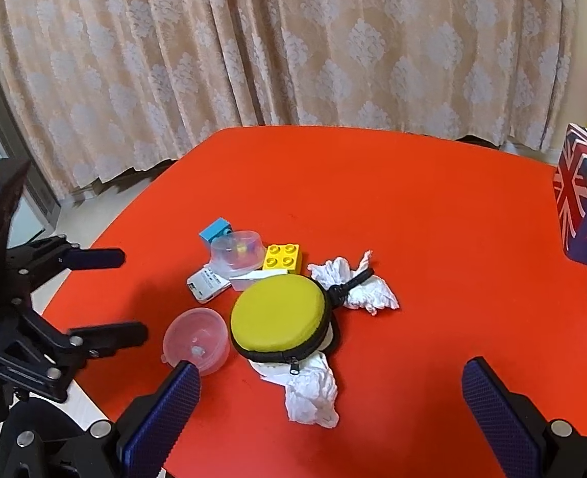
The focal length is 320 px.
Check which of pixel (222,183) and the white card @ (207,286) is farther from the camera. pixel (222,183)
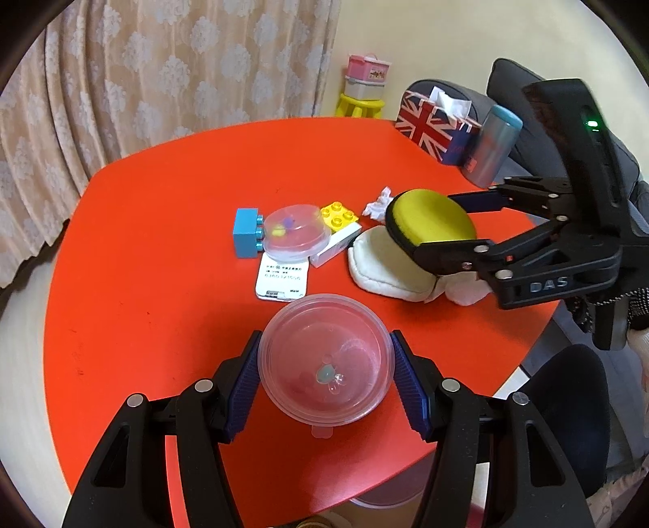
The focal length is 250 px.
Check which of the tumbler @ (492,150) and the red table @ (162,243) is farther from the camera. the tumbler
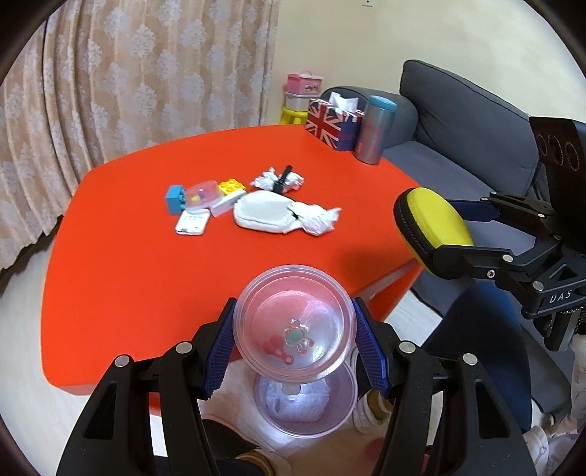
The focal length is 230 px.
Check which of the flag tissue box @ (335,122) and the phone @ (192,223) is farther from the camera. the flag tissue box
